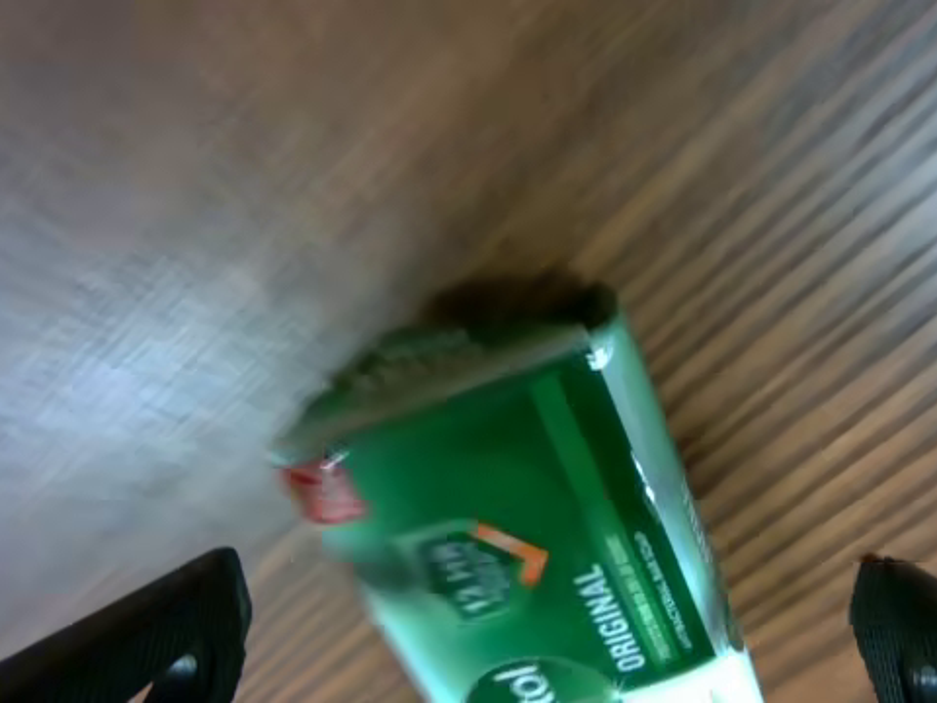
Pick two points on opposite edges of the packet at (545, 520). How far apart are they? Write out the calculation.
Actual size ≈ 5.3 cm
Endpoints: (363, 589), (683, 469)
Apparent size = √((683 - 363)² + (589 - 469)²) = 342 px
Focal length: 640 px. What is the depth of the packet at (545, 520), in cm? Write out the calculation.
Distance from the camera = focal length · actual size / apparent size = 640 · 5.3 / 342 = 9.9 cm
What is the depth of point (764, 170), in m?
0.096
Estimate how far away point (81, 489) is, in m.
0.120
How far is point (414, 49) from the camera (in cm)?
9.0
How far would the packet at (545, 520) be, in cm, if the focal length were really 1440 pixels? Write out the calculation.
Distance from the camera = focal length · actual size / apparent size = 1440 · 5.3 / 342 = 22.3 cm
